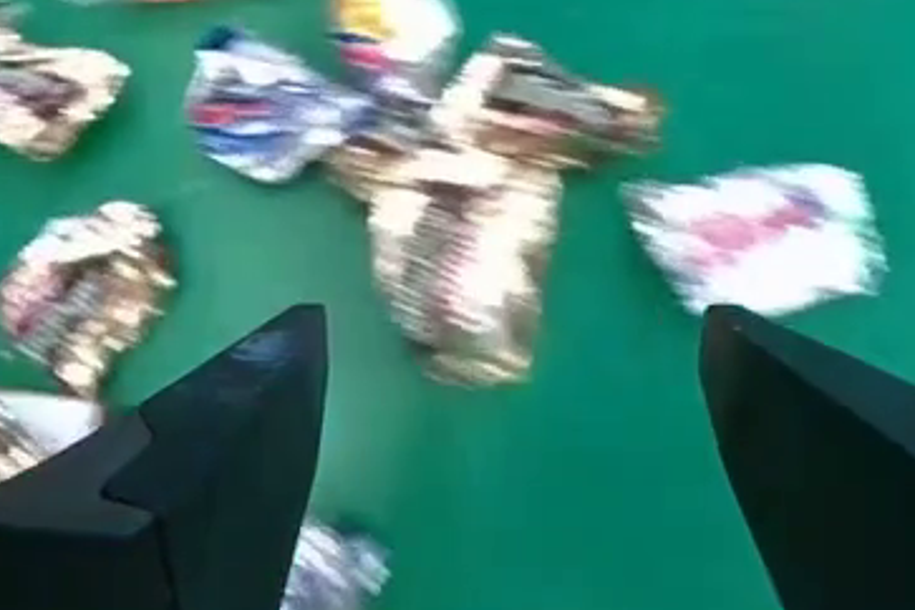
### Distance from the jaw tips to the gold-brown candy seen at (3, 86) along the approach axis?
94 mm.

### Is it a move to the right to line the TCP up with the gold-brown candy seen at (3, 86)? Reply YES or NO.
NO.

